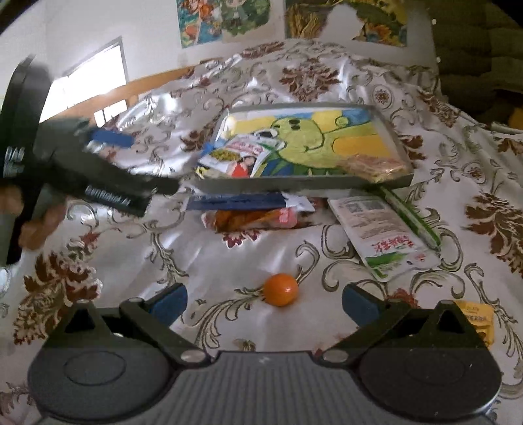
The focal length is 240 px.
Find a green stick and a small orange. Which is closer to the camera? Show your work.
Green stick: at (412, 215), depth ~ 29.2 cm
Small orange: at (280, 289), depth ~ 23.4 cm
Compare the depths: 23.4 < 29.2
Answer: small orange
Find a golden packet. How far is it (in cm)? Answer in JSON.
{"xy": [373, 165], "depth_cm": 32.3}
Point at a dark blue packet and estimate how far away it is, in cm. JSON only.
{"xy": [238, 201], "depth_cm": 32.4}
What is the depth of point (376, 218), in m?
0.307
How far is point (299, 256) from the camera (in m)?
0.277
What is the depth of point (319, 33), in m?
0.791
